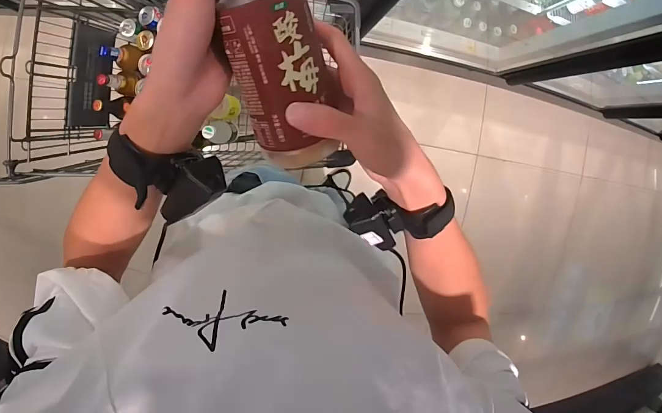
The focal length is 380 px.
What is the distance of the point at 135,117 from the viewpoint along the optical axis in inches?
9.17

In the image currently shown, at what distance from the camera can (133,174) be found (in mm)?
239

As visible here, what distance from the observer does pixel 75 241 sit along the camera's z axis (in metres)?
0.289

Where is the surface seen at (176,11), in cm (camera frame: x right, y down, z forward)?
(-9.2, -11.9, 19.3)

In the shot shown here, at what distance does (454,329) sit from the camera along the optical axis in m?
0.419

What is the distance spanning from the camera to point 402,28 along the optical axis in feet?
3.512

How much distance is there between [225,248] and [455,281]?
0.782 ft

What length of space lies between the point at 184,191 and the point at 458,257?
272 mm

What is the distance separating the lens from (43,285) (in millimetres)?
269

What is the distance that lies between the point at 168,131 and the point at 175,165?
0.032m

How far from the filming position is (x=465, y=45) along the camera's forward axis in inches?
44.78

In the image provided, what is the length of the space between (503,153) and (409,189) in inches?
58.23

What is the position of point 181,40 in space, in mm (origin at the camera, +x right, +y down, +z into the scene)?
(-90, -101, 200)

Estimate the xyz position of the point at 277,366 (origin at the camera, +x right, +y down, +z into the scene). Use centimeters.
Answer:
(-2.7, 10.0, 21.7)

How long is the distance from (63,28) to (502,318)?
2.234 meters

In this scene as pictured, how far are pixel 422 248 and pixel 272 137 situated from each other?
0.198m

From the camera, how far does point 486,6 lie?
1.109 m

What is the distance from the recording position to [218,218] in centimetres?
40.2
